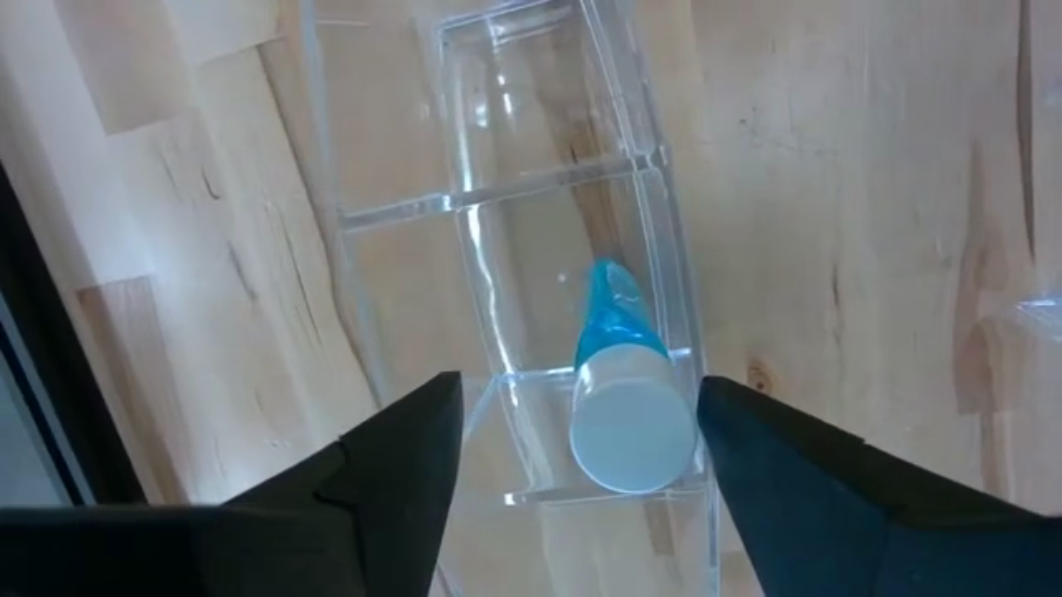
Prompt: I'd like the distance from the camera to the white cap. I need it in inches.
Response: 3.9 inches.

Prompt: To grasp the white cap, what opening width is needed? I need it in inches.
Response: 0.9 inches.

